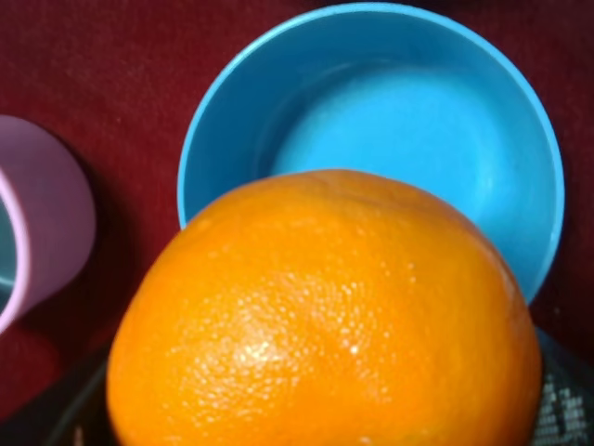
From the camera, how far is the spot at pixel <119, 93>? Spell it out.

Two hundred thirty-two millimetres.

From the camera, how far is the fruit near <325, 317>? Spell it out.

Seventy-four millimetres.

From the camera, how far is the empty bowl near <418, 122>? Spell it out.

Two hundred twelve millimetres.

